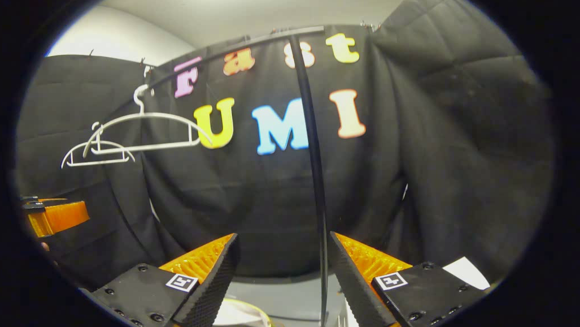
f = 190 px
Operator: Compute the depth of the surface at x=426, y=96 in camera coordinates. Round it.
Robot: 55 cm
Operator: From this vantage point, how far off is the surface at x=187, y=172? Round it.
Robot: 96 cm
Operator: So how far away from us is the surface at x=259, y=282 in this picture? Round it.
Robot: 101 cm
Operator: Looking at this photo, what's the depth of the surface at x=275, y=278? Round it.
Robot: 104 cm
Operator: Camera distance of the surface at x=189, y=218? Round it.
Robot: 97 cm
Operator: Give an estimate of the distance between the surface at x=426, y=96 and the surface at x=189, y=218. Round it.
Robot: 147 cm
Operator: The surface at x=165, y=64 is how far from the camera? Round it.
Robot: 100 cm
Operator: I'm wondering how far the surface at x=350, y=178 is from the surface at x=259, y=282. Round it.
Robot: 101 cm
